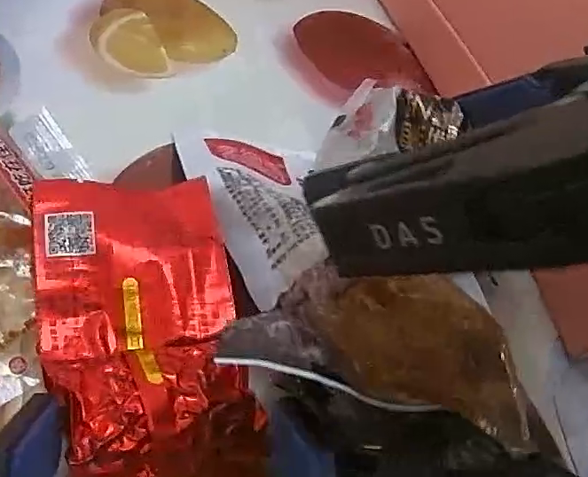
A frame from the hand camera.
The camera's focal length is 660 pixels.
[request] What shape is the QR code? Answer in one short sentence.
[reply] The QR code is square.
[request] Tell me how far it is between pixel (x=414, y=189) and the red foil packet at (x=145, y=340). Answer in inches. Tell me briefly.
[reply] Somewhere around 3.0in.
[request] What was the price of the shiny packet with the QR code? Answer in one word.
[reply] Unknown
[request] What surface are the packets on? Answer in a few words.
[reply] A white surface with fruit pictures
[request] Quick one: depth of pixel (x=199, y=274), in inches? Tell me briefly.
[reply] Depth: 7.0in.
[request] Looking at this photo, what's the depth of the red foil packet at (x=145, y=340), in inches? Tell me briefly.
[reply] Approximately 6.3in.
